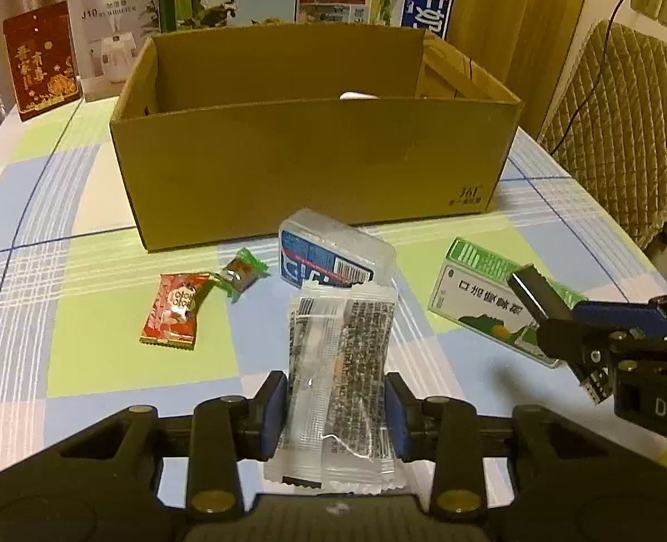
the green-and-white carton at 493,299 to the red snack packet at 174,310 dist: 233 millimetres
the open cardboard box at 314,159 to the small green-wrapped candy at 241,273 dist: 105 millimetres
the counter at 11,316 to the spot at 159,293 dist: 150 millimetres
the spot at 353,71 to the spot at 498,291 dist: 343 millimetres
